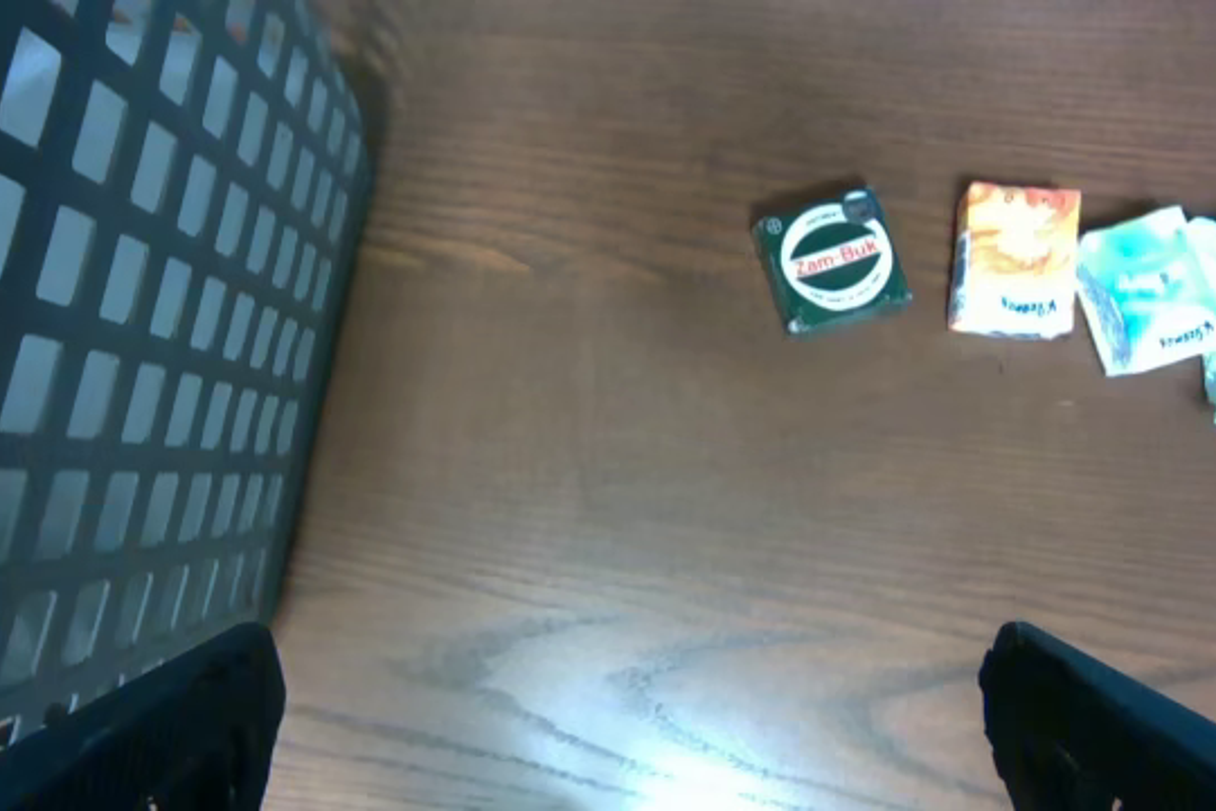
- width of the packet at [1012, 296]: 58 mm
- camera depth of the packet at [1012, 296]: 362 mm
